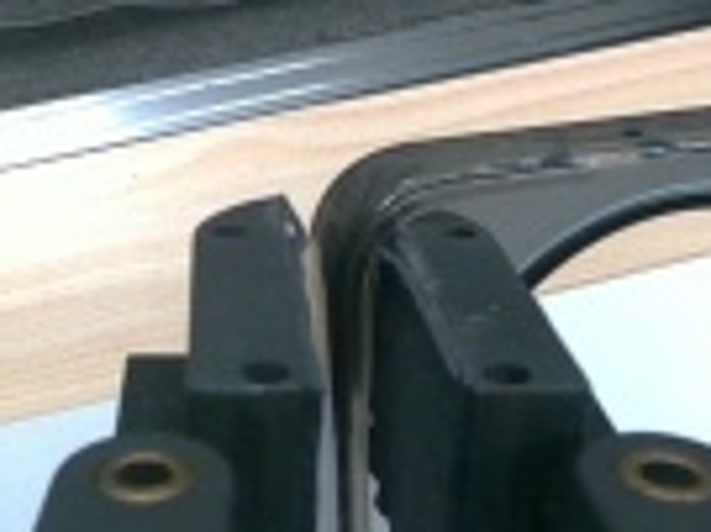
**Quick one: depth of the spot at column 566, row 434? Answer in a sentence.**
The spot at column 566, row 434 has a depth from the camera of 7.9 cm.

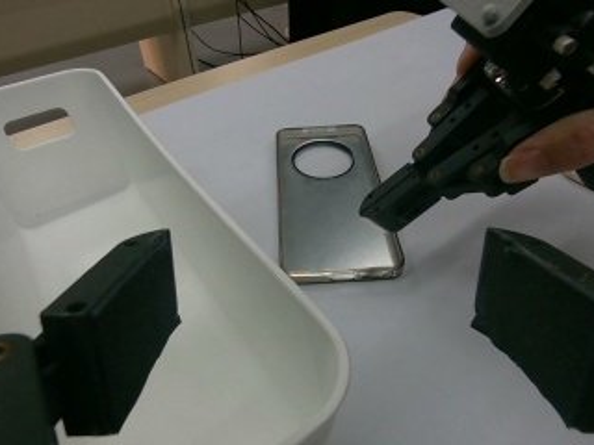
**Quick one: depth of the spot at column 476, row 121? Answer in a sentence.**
The spot at column 476, row 121 has a depth from the camera of 20.8 cm.

